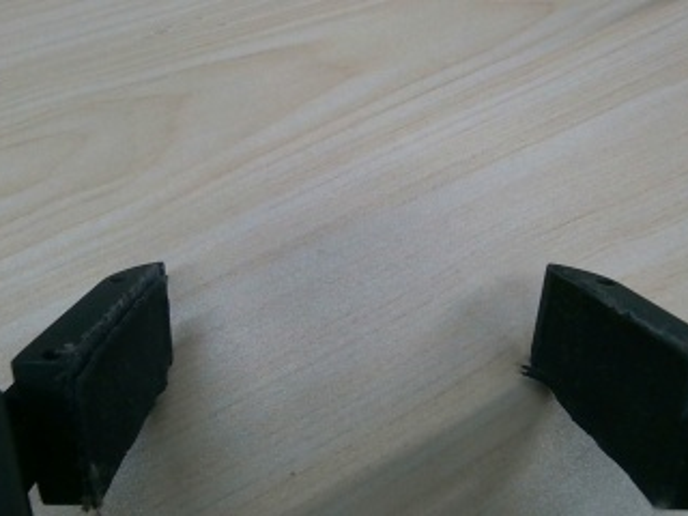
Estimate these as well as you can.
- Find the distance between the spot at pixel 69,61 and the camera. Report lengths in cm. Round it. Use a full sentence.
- From the viewpoint of this photo, the spot at pixel 69,61 is 15 centimeters away.
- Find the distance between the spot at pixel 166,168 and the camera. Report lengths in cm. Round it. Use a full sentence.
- From the viewpoint of this photo, the spot at pixel 166,168 is 14 centimeters away.
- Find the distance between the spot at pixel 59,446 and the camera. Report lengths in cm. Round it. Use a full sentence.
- From the viewpoint of this photo, the spot at pixel 59,446 is 6 centimeters away.
